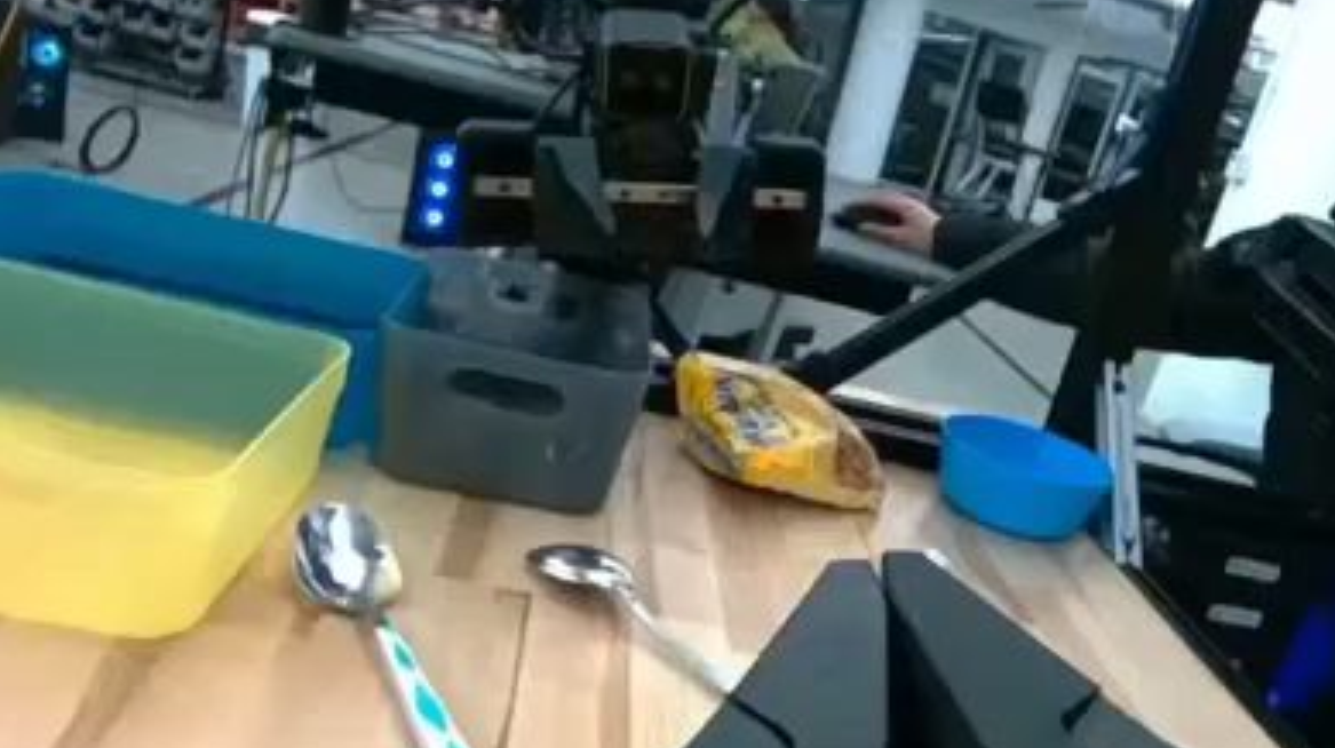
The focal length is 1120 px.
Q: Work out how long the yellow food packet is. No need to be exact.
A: 121 mm
